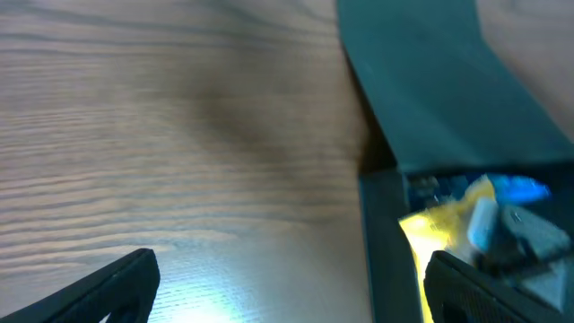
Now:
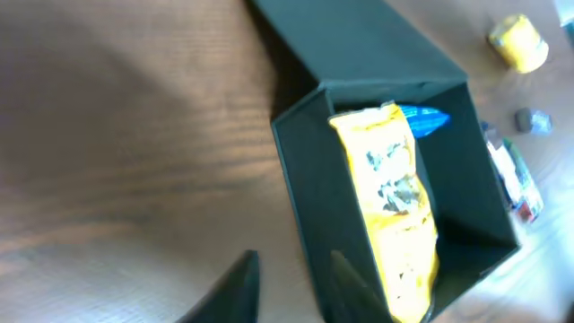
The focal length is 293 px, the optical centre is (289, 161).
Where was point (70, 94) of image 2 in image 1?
[215, 143]
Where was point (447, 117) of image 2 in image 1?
[544, 187]
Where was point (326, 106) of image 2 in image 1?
[397, 179]
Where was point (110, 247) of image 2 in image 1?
[224, 251]
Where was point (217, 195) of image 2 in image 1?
[301, 227]
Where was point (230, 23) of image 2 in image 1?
[334, 85]
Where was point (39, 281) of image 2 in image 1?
[184, 263]
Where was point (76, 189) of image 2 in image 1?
[210, 208]
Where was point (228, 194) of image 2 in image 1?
[309, 227]
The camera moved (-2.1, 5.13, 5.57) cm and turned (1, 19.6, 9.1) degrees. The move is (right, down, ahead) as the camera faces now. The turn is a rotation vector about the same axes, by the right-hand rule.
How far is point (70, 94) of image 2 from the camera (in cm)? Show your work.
Match in image 1: (215, 143)
Lens distortion: small
Corrected for the turn = (215, 143) rotated by (-1, -19.6, -9.1) degrees = (92, 168)
Disparity in y = 168 - 94 = 74 px
Pixels from centre = 168 - 161 = 7 px
Depth = (focal length · move down - pixels from centre · move ahead) / disparity = (293 · 5.13 - 7 · 5.57) / 74 = (1503.09 - 38.99) / 74 = 1464.1 / 74 = 19.8 cm
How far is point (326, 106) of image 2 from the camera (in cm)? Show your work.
Match in image 1: (397, 179)
Lens distortion: small
Corrected for the turn = (397, 179) rotated by (-1, -19.6, -9.1) degrees = (294, 174)
Disparity in y = 174 - 106 = 68 px
Pixels from centre = 174 - 161 = 13 px
Depth = (focal length · move down - pixels from centre · move ahead) / disparity = (293 · 5.13 - 13 · 5.57) / 68 = (1503.09 - 72.41) / 68 = 1430.68 / 68 = 21.0 cm
